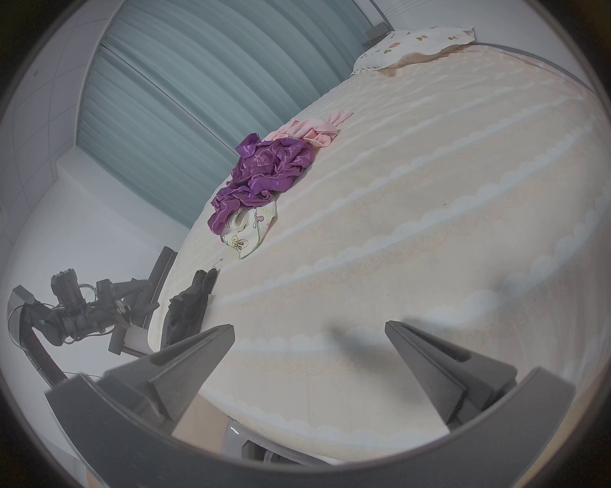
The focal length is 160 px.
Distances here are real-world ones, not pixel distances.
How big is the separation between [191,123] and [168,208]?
1.396 m

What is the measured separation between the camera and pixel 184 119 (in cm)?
113.7

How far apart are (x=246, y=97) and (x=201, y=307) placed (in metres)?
1.628

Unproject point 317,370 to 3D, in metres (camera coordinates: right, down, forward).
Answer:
(0.010, 0.102, 0.114)

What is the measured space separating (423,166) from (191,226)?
9.559 ft

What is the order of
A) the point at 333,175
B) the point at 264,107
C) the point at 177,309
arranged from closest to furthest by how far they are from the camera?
the point at 333,175 < the point at 177,309 < the point at 264,107

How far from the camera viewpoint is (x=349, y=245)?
0.163m

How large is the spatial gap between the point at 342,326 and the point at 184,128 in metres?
2.068

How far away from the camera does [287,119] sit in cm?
125.2

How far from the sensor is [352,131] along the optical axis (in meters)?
0.289

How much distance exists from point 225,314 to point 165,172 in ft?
7.559

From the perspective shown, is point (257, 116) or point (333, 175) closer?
point (333, 175)

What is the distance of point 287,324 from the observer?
0.521ft

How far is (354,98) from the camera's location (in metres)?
0.412

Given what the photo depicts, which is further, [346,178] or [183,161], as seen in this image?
[183,161]

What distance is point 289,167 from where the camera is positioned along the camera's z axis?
0.997ft

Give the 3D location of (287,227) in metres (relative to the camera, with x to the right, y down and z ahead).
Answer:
(-0.027, -0.027, 0.254)

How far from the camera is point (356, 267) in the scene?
0.145m

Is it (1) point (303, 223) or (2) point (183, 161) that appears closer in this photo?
(1) point (303, 223)

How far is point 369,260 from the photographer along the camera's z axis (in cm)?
14.0

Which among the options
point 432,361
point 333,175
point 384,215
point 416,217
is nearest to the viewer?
point 432,361

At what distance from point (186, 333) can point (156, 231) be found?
259.0 cm

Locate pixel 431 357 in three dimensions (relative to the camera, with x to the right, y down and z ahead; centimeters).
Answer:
(5.0, 4.5, 4.7)
